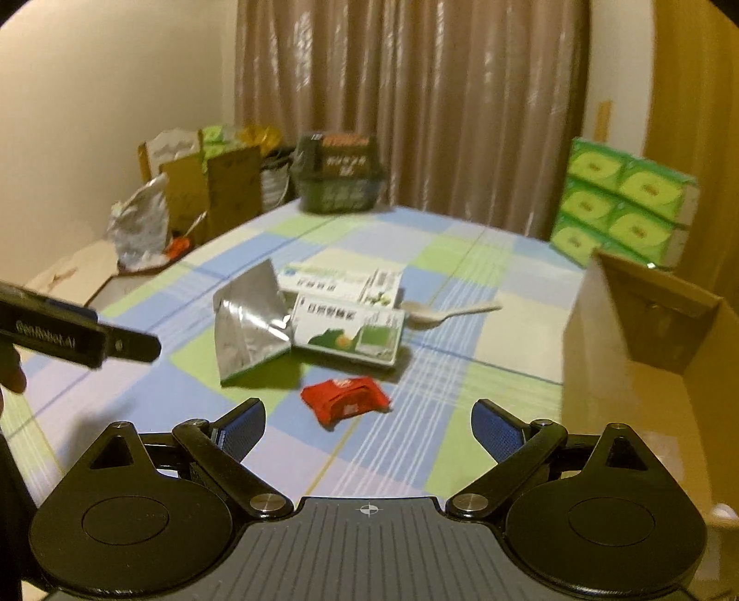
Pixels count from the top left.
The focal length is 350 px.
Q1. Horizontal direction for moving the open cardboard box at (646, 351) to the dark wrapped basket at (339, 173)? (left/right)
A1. Left.

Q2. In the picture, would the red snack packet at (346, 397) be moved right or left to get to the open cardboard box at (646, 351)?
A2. Right.

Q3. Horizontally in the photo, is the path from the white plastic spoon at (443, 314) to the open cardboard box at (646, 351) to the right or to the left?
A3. Right.

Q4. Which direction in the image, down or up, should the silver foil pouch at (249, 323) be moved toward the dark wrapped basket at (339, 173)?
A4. Up.

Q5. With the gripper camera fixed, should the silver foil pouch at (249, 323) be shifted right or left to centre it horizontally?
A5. Right.

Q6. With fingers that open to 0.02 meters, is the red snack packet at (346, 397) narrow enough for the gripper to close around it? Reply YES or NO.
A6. NO.

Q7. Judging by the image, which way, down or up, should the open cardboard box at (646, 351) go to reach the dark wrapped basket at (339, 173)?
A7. Up.

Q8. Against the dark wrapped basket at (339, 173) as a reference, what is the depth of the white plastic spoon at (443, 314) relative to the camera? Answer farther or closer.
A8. Closer.

